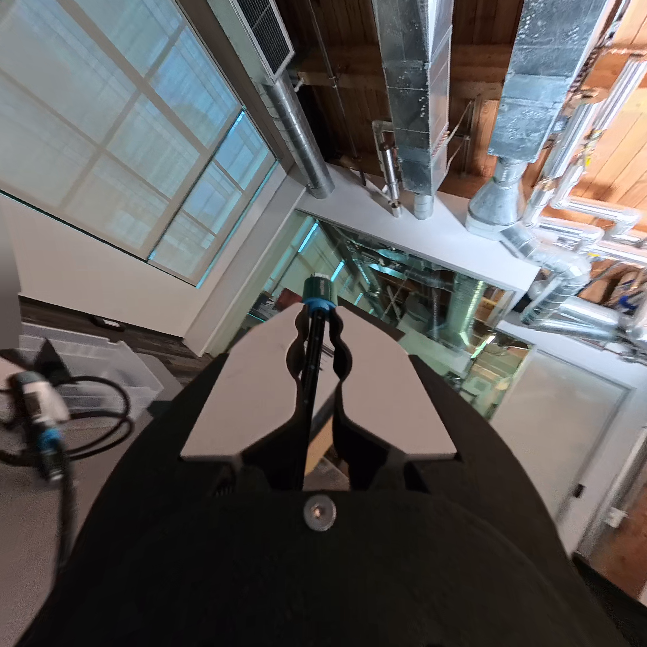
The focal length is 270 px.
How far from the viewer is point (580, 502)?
9.616 feet

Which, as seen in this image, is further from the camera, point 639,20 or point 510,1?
point 510,1

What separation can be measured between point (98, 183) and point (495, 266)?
372.5cm

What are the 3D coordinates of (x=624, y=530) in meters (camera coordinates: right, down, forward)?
(2.107, 1.445, 1.898)

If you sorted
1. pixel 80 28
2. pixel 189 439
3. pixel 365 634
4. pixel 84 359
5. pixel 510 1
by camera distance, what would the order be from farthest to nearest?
pixel 80 28
pixel 510 1
pixel 84 359
pixel 189 439
pixel 365 634

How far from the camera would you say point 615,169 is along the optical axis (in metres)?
2.17

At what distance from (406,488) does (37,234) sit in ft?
10.59

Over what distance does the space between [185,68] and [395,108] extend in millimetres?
2028

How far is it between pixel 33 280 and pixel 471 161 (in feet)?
13.93

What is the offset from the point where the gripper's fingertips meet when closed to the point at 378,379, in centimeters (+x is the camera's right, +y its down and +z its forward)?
(1.8, 2.5, -6.0)

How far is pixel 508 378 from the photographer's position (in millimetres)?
3740

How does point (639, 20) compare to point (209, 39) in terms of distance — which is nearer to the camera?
point (639, 20)

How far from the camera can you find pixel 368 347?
0.322 feet

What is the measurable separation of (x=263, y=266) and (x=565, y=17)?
3.39 metres

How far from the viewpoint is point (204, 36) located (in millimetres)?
2441

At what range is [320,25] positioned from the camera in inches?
96.04

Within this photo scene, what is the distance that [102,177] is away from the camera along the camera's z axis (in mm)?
2383

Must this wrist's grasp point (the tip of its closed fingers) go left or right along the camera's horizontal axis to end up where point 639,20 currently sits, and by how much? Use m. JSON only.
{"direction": "right", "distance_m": 1.713}

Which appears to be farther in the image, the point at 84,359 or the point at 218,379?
the point at 84,359

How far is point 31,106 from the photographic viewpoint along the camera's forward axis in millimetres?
1922

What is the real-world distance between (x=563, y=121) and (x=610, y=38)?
1.650ft

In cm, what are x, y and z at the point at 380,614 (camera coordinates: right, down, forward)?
(0.8, 4.2, 3.9)

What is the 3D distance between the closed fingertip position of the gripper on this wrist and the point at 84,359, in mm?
742

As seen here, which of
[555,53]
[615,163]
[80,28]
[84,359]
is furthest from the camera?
[615,163]

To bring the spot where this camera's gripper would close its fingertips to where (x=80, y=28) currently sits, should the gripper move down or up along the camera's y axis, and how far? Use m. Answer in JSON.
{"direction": "up", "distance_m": 2.098}

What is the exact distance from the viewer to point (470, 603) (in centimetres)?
4.0

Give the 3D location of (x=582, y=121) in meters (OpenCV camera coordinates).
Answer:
(1.387, -1.081, 1.455)
